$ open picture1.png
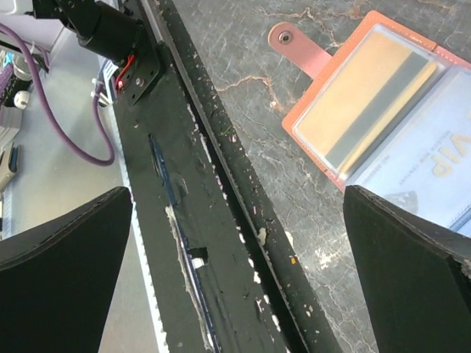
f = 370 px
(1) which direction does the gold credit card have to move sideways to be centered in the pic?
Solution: left
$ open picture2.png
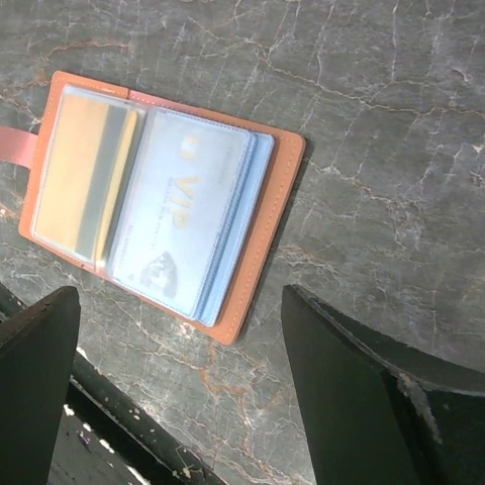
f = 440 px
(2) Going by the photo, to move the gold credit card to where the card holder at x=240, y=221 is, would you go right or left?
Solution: right
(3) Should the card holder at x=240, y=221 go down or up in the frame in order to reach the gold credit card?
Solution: up
